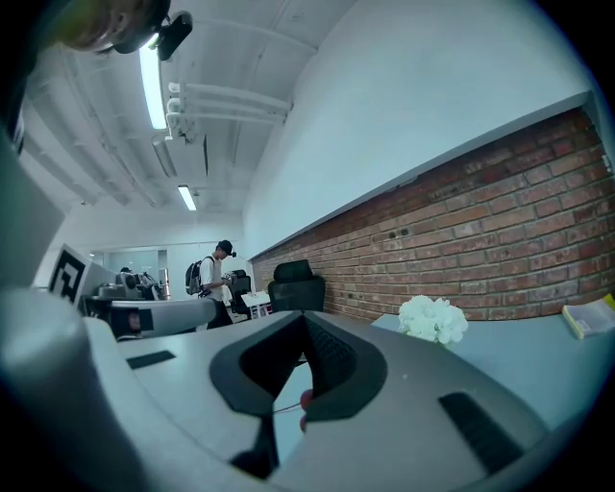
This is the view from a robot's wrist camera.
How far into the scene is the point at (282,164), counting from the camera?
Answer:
The point at (282,164) sits about 158.2 centimeters away.
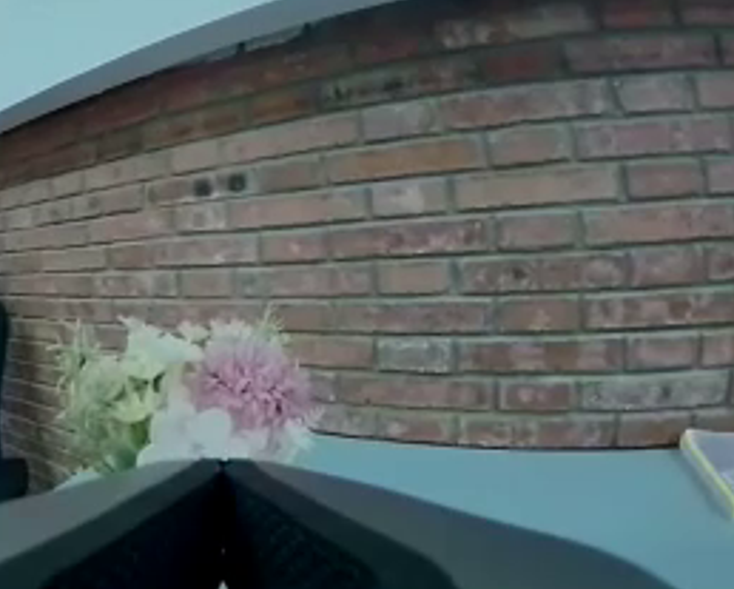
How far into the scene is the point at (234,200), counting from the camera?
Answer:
The point at (234,200) sits about 69.9 centimeters away.
